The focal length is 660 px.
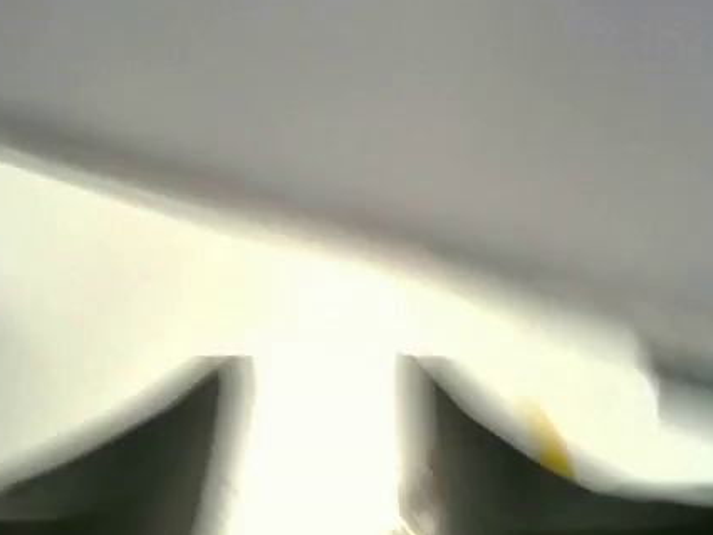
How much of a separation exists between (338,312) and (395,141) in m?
0.148

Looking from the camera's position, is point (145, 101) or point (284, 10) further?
point (145, 101)

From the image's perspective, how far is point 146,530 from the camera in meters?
0.079

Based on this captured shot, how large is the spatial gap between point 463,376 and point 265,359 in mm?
156

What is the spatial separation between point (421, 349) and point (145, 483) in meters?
0.454

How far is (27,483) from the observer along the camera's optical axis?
0.077 metres

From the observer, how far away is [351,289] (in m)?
0.549

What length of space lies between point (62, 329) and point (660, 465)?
477mm

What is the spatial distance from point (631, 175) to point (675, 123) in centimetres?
5.2

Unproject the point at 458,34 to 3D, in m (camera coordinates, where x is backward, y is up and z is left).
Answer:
(-0.381, 0.133, -0.058)

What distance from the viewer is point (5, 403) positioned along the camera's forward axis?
49.3 cm

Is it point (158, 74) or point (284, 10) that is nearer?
point (284, 10)

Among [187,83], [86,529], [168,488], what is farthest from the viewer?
[187,83]

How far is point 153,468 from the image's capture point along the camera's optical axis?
8.3 centimetres

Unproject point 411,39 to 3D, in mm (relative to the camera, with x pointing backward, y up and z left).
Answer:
(-394, 134, -33)

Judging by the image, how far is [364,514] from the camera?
462 mm

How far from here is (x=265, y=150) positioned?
0.532 m

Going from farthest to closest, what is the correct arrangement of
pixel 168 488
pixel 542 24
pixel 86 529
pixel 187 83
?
pixel 187 83 > pixel 542 24 > pixel 168 488 > pixel 86 529

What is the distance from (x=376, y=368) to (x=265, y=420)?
3.73 inches

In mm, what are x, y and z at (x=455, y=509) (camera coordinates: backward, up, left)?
(-82, -31, -13)

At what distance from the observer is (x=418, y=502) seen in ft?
1.530

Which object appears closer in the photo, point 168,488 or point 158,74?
point 168,488

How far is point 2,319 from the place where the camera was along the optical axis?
0.527 metres
